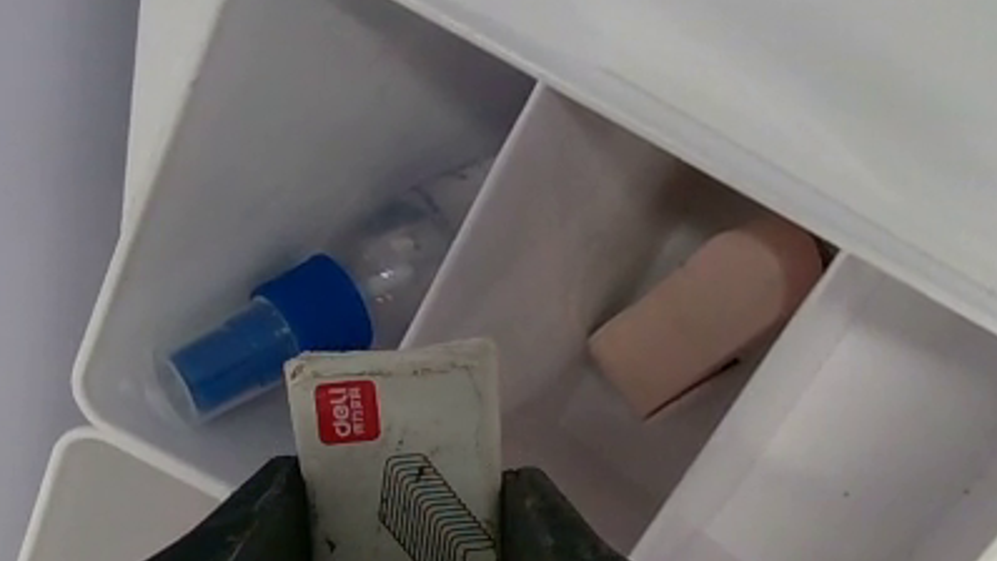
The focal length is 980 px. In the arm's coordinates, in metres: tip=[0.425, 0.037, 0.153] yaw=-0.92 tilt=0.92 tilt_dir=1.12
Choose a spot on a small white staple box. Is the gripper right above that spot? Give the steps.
Small white staple box: at (394, 432)
Spot straight below the gripper: (409, 481)
Gap right in the image ≈ 0.005 m
Gap up in the image ≈ 0.010 m
Image right, in the arm's axes = (cos(yaw), sin(yaw)) = (cos(-0.92), sin(-0.92)) = (0.606, -0.796)
Image up, in the arm's axes = (-sin(yaw), cos(yaw)) = (0.796, 0.606)
Move = gap right × image right + gap up × image up = 0.005 × (0.606, -0.796) + 0.010 × (0.796, 0.606) = (0.011, 0.002) m
Goal = tip + move = (0.425, 0.037) + (0.011, 0.002) = (0.436, 0.039) m
Length of the move = √(0.011² + 0.002²) = 0.011 m
Lined up (within 0.02 m)? 0.011 < 0.02, so yes
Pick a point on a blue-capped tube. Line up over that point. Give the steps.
Blue-capped tube: at (279, 324)
Spot straight below the gripper: (409, 481)
Gap right in the image ≈ -0.049 m
Gap up in the image ≈ 0.022 m
Image right, in the arm's axes = (cos(yaw), sin(yaw)) = (cos(-0.92), sin(-0.92)) = (0.606, -0.796)
Image up, in the arm's axes = (-sin(yaw), cos(yaw)) = (0.796, 0.606)
Move = gap right × image right + gap up × image up = -0.049 × (0.606, -0.796) + 0.022 × (0.796, 0.606) = (-0.012, 0.052) m
Goal = tip + move = (0.425, 0.037) + (-0.012, 0.052) = (0.413, 0.089) m
Length of the move = √((-0.012)² + 0.052²) = 0.053 m
Lined up to begin with (within 0.02 m)? 0.053 ≥ 0.02, so no
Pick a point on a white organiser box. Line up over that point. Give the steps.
White organiser box: at (867, 444)
Spot straight below the gripper: (409, 481)
Gap right in the image ≈ 0.049 m
Gap up in the image ≈ -0.011 m (measured parallel to the ground, though from here the point appears above the landing spot)
Image right, in the arm's axes = (cos(yaw), sin(yaw)) = (cos(-0.92), sin(-0.92)) = (0.606, -0.796)
Image up, in the arm's axes = (-sin(yaw), cos(yaw)) = (0.796, 0.606)
Move = gap right × image right + gap up × image up = 0.049 × (0.606, -0.796) + (-0.011) × (0.796, 0.606) = (0.021, -0.046) m
Goal = tip + move = (0.425, 0.037) + (0.021, -0.046) = (0.446, -0.009) m
Length of the move = √(0.021² + (-0.046)²) = 0.051 m
Lined up to begin with (within 0.02 m)? 0.051 ≥ 0.02, so no
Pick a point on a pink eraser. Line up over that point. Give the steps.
Pink eraser: at (705, 319)
Spot straight below the gripper: (409, 481)
Gap right in the image ≈ 0.021 m
Gap up in the image ≈ 0.021 m
Image right, in the arm's axes = (cos(yaw), sin(yaw)) = (cos(-0.92), sin(-0.92)) = (0.606, -0.796)
Image up, in the arm's axes = (-sin(yaw), cos(yaw)) = (0.796, 0.606)
Move = gap right × image right + gap up × image up = 0.021 × (0.606, -0.796) + 0.021 × (0.796, 0.606) = (0.029, -0.004) m
Goal = tip + move = (0.425, 0.037) + (0.029, -0.004) = (0.454, 0.033) m
Length of the move = √(0.029² + (-0.004)²) = 0.029 m
Lined up to begin with (within 0.02 m)? 0.029 ≥ 0.02, so no
